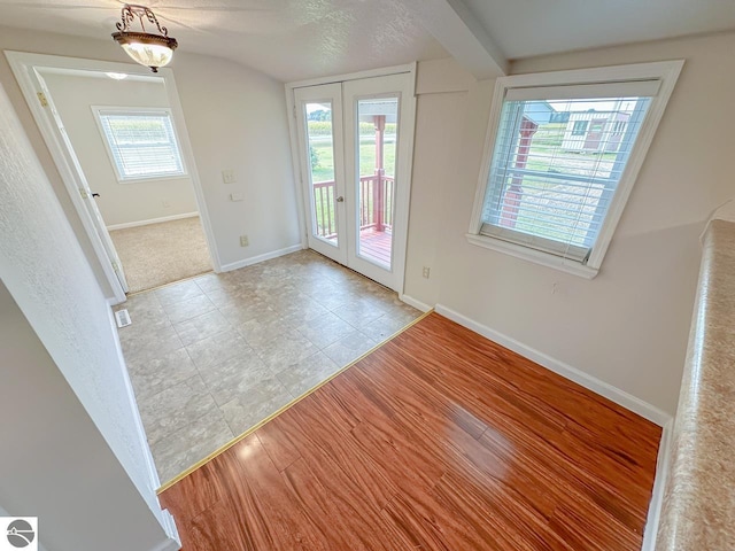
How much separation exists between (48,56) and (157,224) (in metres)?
3.32

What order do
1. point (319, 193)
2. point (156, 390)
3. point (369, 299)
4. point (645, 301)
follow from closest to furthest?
1. point (645, 301)
2. point (156, 390)
3. point (369, 299)
4. point (319, 193)

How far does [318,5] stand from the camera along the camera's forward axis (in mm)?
1533

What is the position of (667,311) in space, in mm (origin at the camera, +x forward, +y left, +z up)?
(1483, -1541, -186)

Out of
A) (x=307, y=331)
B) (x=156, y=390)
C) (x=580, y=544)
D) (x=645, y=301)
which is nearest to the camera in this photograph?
(x=580, y=544)

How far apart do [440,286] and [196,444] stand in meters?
1.98

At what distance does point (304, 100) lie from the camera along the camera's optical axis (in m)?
3.08

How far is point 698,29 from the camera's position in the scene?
1117 mm

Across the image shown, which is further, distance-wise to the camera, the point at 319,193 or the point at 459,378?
the point at 319,193

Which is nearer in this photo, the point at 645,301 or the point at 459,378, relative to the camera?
the point at 645,301

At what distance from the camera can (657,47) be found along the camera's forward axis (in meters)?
1.24

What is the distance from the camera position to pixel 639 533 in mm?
1204

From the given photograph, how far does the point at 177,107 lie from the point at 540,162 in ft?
9.87

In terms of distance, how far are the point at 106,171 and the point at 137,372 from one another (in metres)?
4.19

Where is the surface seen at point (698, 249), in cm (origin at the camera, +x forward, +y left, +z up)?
(133, -153, 12)

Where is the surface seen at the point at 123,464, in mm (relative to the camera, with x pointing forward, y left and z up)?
(877, 740, -573)

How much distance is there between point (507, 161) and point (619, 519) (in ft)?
6.21

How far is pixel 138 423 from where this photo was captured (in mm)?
1577

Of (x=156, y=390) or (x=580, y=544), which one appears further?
(x=156, y=390)

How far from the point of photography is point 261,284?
3.13 m

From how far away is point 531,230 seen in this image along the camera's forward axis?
6.20 ft

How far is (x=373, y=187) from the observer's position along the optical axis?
13.0 ft

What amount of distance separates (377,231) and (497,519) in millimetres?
3389
